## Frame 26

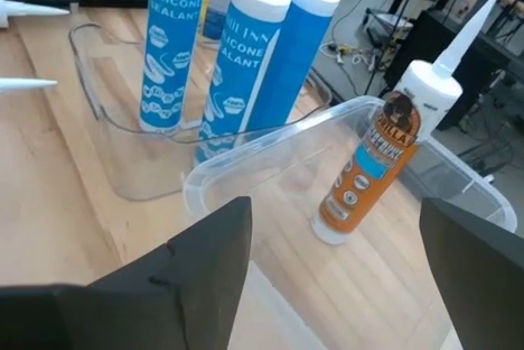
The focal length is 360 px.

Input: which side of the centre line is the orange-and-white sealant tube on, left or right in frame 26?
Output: right
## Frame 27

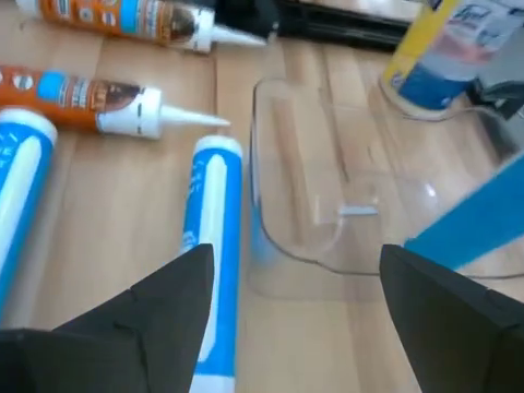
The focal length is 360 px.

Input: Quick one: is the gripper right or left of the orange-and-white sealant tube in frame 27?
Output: right
